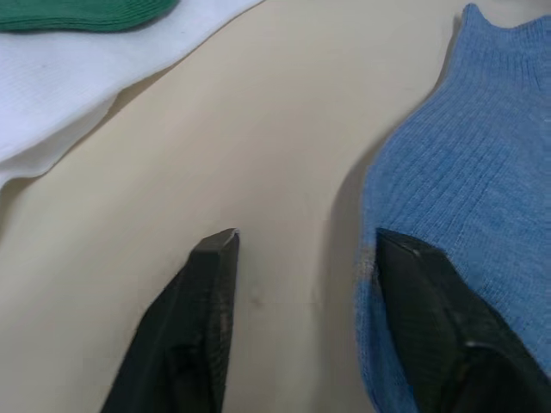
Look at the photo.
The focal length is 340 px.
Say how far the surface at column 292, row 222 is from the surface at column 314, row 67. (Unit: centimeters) Around 7.2 cm
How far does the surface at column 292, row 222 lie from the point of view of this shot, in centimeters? Around 10.6 cm
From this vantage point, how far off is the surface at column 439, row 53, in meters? Around 0.160 m
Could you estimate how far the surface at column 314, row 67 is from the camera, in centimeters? Around 14.0 cm
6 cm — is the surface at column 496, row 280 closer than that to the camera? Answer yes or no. No
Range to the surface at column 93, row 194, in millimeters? Around 100 mm
